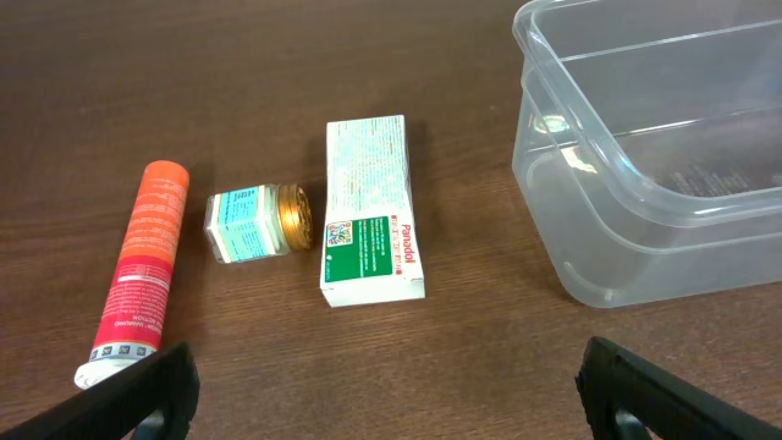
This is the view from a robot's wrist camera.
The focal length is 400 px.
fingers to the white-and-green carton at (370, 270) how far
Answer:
Around 10.3 centimetres.
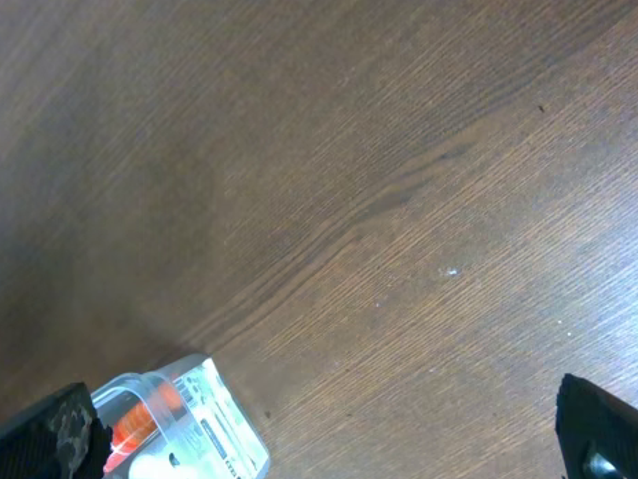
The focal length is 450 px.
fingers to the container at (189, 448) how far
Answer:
Around 22.9 centimetres.
